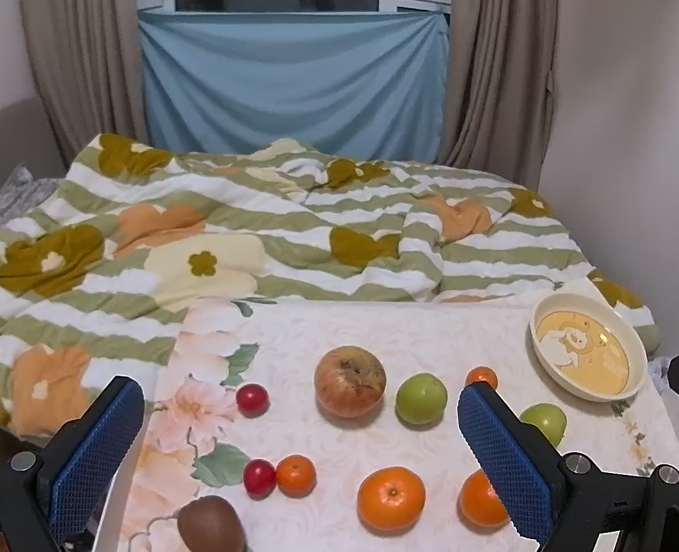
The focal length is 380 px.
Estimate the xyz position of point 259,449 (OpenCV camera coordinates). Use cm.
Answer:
(-7.5, 17.0, 33.7)

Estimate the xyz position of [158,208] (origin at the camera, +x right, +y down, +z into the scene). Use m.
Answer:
(-0.473, -0.178, 0.907)

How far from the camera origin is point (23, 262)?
27.88 inches

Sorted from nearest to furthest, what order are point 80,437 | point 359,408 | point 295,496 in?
1. point 80,437
2. point 295,496
3. point 359,408

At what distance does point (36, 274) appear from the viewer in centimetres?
72.9

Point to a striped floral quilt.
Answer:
(205, 242)

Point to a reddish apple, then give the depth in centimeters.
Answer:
(350,390), 33.9 centimeters

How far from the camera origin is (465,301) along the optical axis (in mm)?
765

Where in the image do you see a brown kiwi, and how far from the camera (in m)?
(211, 530), 0.233 m

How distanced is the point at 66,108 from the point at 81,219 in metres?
0.742

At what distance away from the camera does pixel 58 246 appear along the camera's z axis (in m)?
0.798

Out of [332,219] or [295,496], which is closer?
[295,496]

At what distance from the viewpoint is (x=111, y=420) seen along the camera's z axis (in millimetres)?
81

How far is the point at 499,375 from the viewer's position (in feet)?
1.387

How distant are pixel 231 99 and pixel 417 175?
840 mm

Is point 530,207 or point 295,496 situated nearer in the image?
point 295,496

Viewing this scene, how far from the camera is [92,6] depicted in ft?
3.022

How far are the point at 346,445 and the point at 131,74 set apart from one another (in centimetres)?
148.1

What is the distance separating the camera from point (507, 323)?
496mm

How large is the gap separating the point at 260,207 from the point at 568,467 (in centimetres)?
101.3
